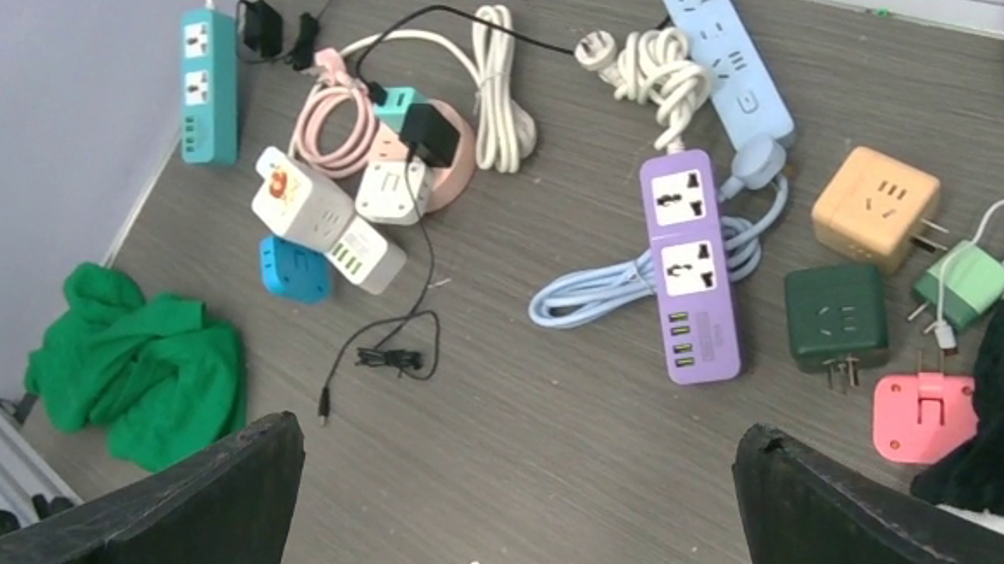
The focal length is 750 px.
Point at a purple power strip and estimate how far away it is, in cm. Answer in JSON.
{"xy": [678, 195], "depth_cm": 51.3}
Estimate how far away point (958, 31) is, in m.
0.527
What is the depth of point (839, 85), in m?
0.553
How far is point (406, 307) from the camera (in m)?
0.667
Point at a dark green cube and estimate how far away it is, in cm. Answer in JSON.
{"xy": [837, 292], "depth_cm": 46.3}
